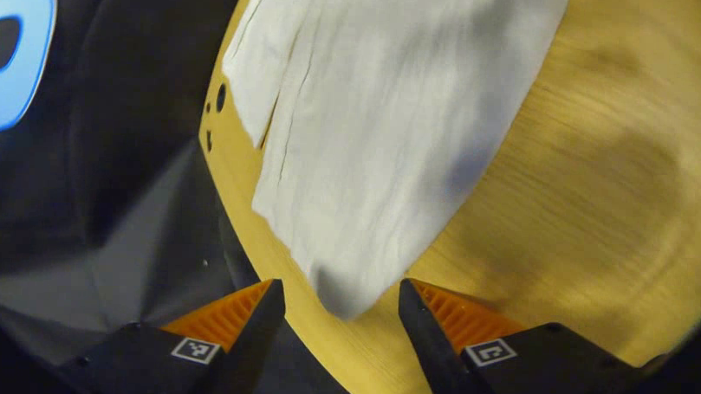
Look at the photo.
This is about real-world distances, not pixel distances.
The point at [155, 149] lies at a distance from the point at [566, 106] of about 651 millimeters.
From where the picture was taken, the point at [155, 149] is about 483 millimeters away.
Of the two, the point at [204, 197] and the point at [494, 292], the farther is the point at [204, 197].
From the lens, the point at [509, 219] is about 109 millimeters away.
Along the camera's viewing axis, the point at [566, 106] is 83 millimeters out.
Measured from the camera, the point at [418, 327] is 106 millimeters away.
